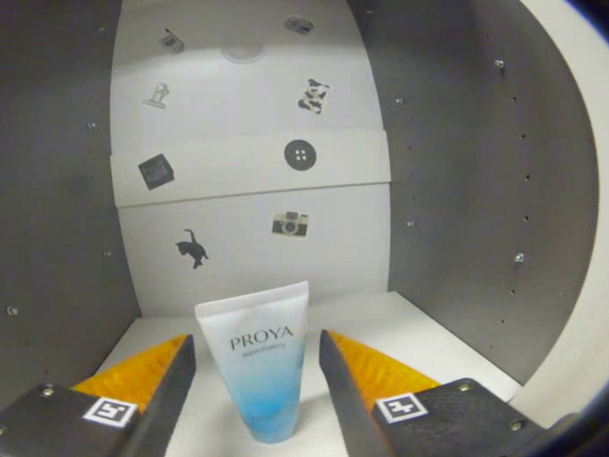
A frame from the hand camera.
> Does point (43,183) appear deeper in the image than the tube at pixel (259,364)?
yes
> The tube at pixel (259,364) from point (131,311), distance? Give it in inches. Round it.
11 inches
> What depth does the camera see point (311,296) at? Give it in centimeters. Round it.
35 centimeters
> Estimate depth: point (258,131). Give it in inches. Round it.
13 inches
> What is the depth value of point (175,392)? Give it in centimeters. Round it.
10 centimeters
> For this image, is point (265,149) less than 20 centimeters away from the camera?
no
